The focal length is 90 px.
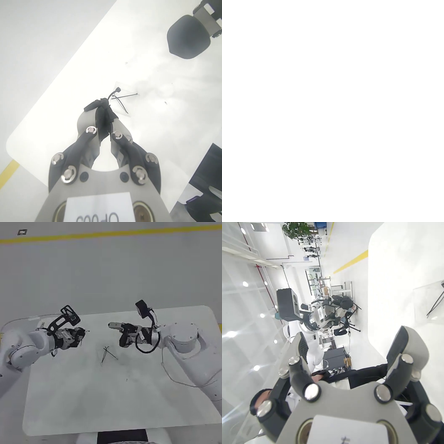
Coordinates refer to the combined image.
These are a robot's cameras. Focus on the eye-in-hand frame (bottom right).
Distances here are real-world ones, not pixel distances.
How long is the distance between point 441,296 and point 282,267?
25.307ft

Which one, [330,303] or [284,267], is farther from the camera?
[284,267]

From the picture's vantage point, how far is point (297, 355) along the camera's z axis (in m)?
0.095

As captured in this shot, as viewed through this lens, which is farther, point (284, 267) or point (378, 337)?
point (284, 267)

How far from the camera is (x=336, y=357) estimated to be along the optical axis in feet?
17.373

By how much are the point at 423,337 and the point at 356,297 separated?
2361mm

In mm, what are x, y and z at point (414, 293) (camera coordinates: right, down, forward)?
(244, -119, 236)

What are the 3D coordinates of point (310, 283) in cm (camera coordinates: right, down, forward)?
(-139.7, -322.1, 608.7)

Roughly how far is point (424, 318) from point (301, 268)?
7.393 meters

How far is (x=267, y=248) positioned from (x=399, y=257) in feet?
25.016

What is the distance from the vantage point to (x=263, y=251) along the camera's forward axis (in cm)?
546.4

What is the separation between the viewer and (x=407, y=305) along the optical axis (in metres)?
0.269

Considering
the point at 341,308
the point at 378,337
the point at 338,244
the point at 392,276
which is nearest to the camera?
the point at 341,308

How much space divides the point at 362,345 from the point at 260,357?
4.383 m

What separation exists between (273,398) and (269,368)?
227.25 inches

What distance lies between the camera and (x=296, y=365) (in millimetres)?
84

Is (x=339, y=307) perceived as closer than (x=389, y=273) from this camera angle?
Yes

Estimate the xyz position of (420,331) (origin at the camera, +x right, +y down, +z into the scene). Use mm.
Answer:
(267, -3, 245)

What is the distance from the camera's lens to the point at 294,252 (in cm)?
550.2

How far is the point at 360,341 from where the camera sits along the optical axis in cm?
272.5

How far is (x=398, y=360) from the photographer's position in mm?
65

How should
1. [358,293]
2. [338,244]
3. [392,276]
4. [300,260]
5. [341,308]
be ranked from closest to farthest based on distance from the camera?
[341,308] → [392,276] → [358,293] → [338,244] → [300,260]

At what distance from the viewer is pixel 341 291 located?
253.2 centimetres
